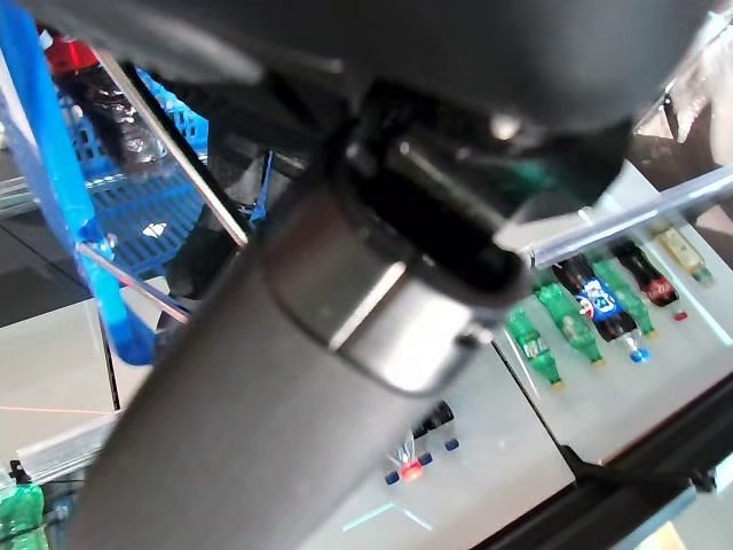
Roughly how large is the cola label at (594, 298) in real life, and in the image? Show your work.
Physical span ≈ 7.2 cm
Edges: (585, 283), (606, 318)
Span in pixels = √((606 − 585)² + (318 − 283)²) = 41 px
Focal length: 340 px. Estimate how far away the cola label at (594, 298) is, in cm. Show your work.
Depth = focal length × physical span / span in pixels = 340 × 7.2 / 41 = 59.7 cm
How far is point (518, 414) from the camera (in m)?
0.767
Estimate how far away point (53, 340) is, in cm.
70.3
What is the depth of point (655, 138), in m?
1.180
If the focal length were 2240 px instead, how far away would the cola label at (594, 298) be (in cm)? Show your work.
Depth = focal length × physical span / span in pixels = 2240 × 7.2 / 41 = 393.4 cm
